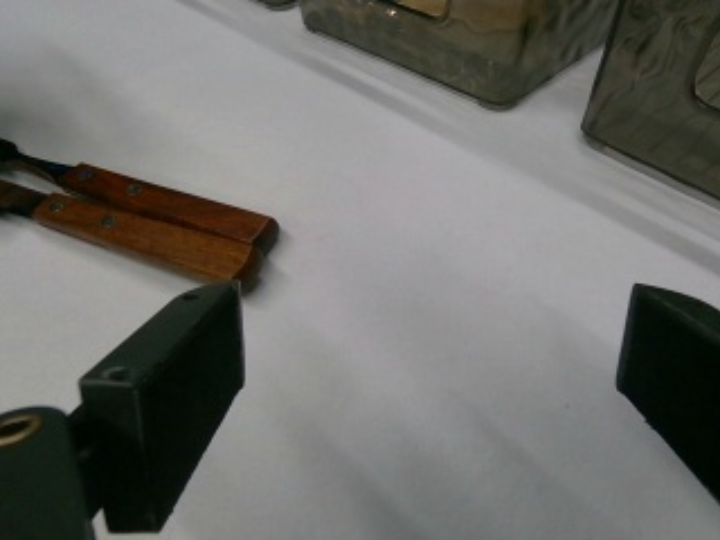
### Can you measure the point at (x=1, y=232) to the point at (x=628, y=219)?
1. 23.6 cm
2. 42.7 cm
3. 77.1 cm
1.

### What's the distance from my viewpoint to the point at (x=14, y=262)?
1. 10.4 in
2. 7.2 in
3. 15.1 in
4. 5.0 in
2.

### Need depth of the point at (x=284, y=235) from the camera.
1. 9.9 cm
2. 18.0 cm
2.

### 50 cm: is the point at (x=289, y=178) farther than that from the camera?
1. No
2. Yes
1.

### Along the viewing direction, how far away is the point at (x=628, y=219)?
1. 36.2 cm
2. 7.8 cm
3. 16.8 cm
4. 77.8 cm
3.

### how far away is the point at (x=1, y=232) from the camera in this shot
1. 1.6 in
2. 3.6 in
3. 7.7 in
3.

